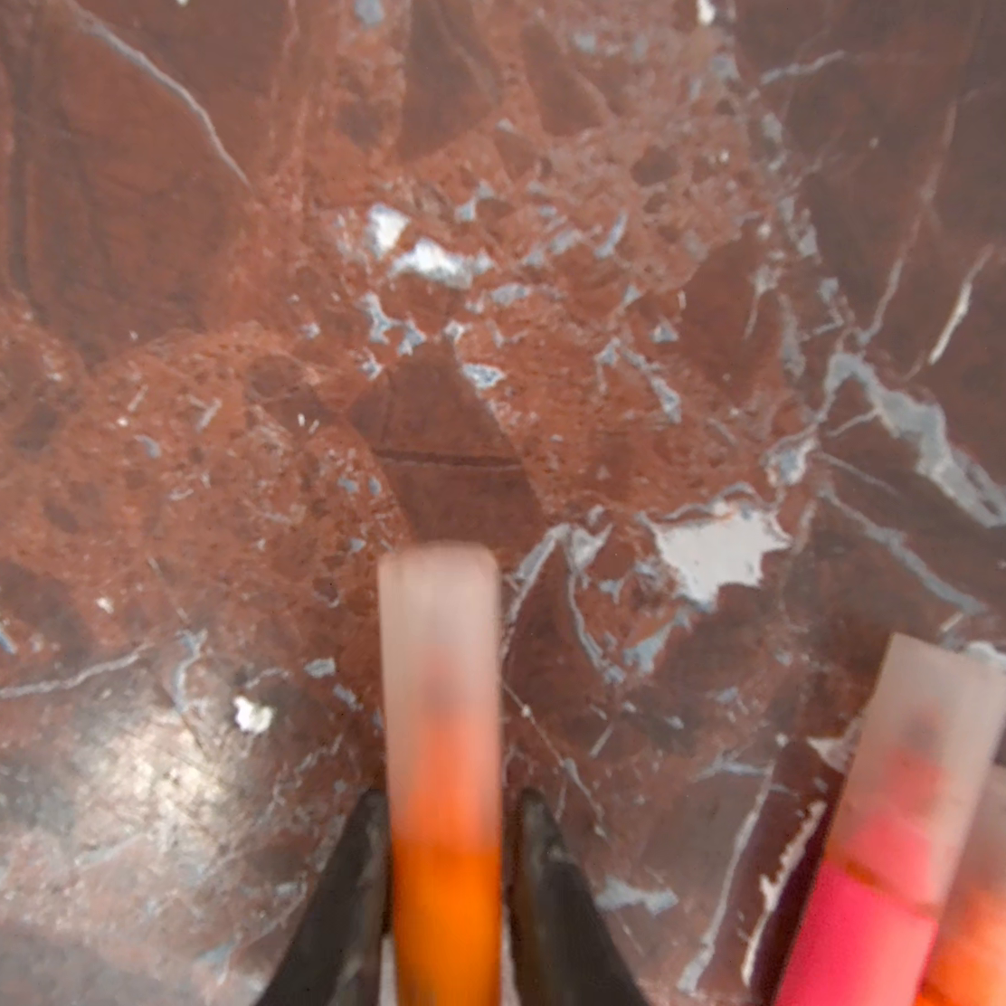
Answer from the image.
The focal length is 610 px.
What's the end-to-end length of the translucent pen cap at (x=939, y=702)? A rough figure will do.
I'd say 0.03 metres.
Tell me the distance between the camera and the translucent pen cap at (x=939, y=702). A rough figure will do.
0.09 metres or so.
